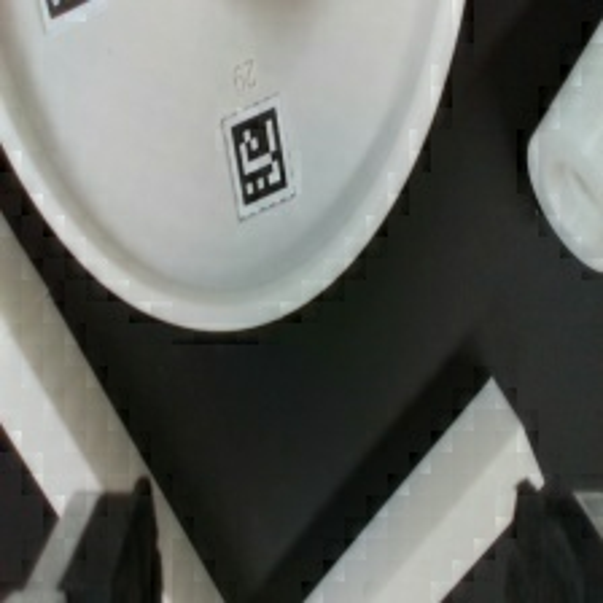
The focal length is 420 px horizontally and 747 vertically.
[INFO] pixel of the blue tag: no blue tag visible
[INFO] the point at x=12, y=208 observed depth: 7.4 inches
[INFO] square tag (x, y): x=259, y=157
